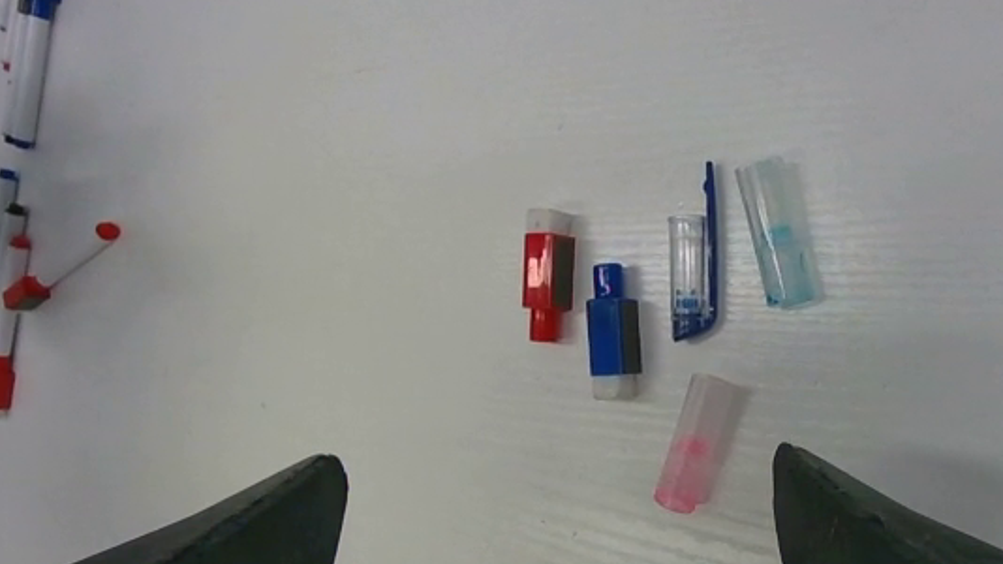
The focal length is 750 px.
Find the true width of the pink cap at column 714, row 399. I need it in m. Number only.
0.015
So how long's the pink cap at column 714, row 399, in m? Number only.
0.039
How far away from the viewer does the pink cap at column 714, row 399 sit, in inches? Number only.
8.1
